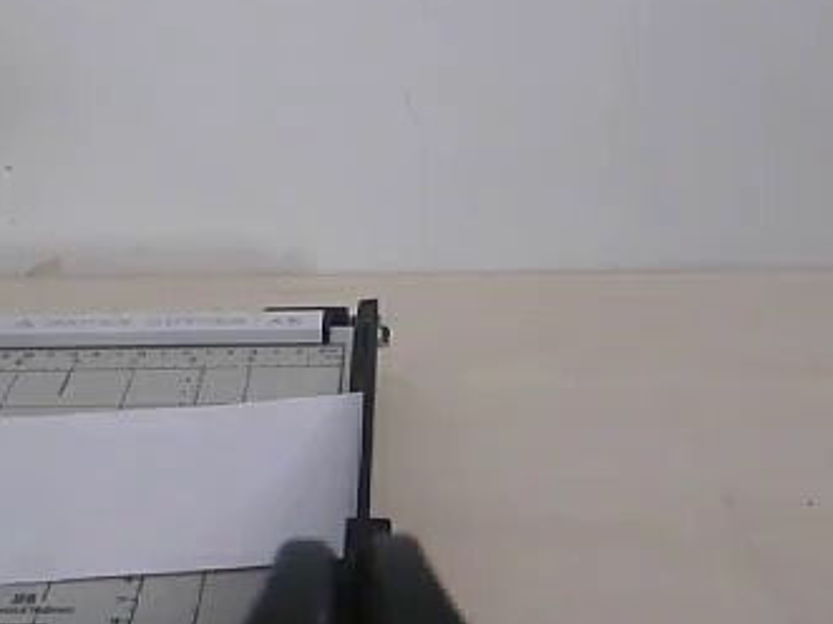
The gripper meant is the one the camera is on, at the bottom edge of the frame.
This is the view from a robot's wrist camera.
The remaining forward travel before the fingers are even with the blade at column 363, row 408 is 35 cm.
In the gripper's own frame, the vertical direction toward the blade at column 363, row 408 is down.
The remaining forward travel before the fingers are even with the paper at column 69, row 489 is 31 cm.
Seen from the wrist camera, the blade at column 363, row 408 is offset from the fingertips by 1 cm right.
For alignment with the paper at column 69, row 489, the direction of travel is left.
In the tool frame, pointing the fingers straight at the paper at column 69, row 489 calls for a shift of 10 cm left and 16 cm down.
